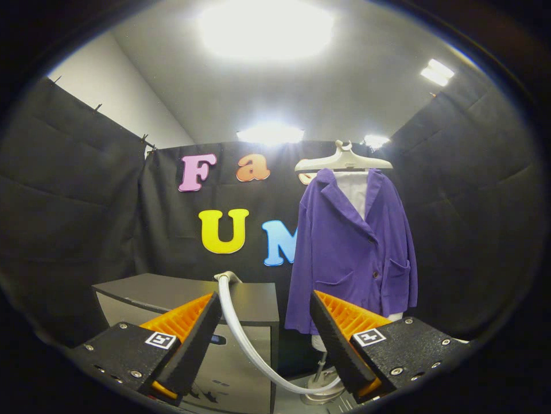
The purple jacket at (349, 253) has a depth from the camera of 53 cm.
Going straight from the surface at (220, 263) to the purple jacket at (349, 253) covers 80 cm.
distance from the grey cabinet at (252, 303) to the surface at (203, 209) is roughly 89 cm
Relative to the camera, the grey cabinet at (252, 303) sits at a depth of 42 cm.
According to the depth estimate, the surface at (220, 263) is 106 cm from the camera.
